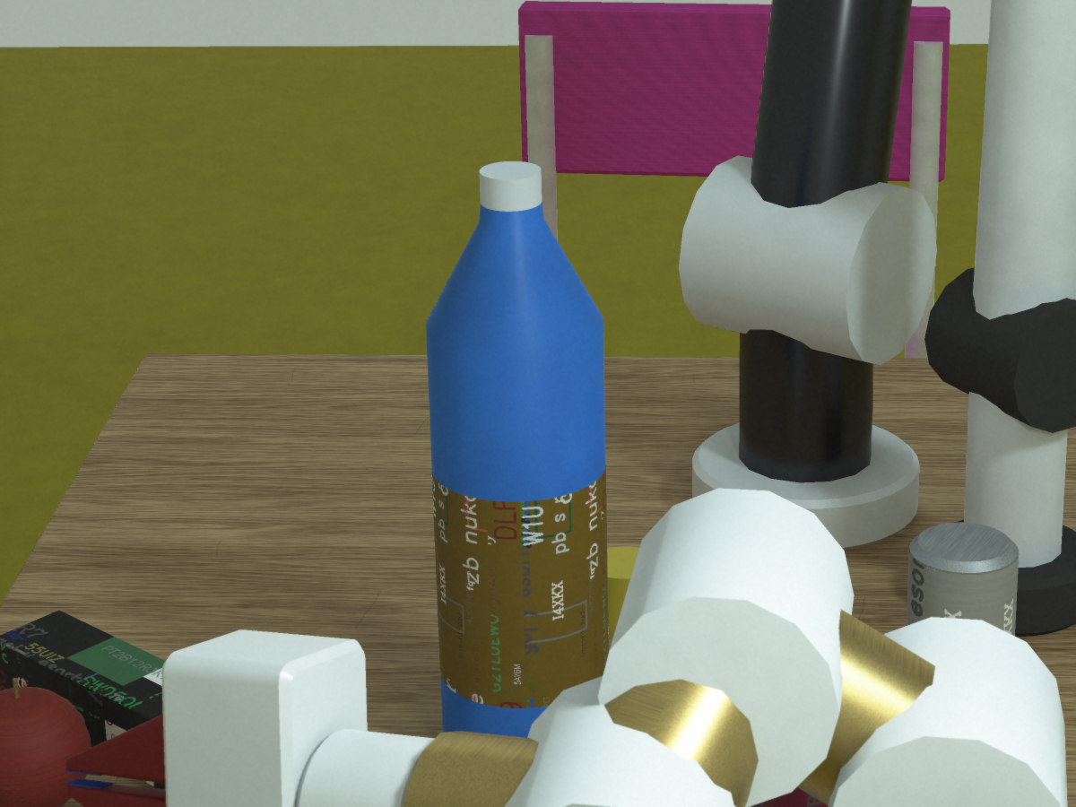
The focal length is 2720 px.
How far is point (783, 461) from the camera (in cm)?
163.8
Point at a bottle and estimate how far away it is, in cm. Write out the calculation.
Position in the image: (516, 467)
Edges: (431, 452), (604, 446)
Apparent size = √((604 - 431)² + (452 - 446)²) = 173 px
Physical size ≈ 8.6 cm
Distance from the camera = focal length · physical size / apparent size = 2720 · 8.6 / 173 = 135.2 cm
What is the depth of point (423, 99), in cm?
544.1
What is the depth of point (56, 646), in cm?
144.8
